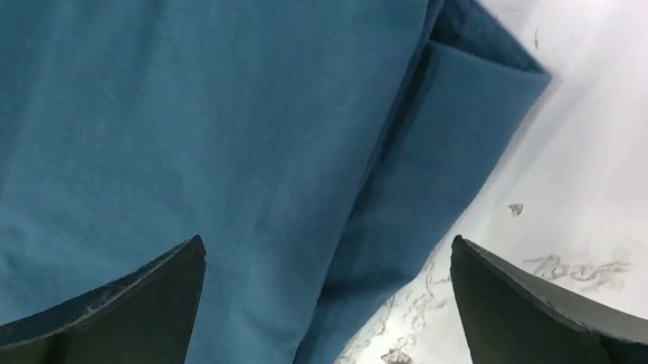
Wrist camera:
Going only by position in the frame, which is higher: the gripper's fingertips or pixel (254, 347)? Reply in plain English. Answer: The gripper's fingertips are higher in the frame.
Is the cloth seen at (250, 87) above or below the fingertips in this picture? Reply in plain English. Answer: The cloth seen at (250, 87) appears above the fingertips in the picture.
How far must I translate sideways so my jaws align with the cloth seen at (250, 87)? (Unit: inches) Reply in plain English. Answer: The side offset from the fingertips to the cloth seen at (250, 87) works out to 1.1in left.
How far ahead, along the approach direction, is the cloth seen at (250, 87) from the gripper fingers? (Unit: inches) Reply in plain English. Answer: Measured along the approach axis, the fingertips are short of the cloth seen at (250, 87) by 2.1in.
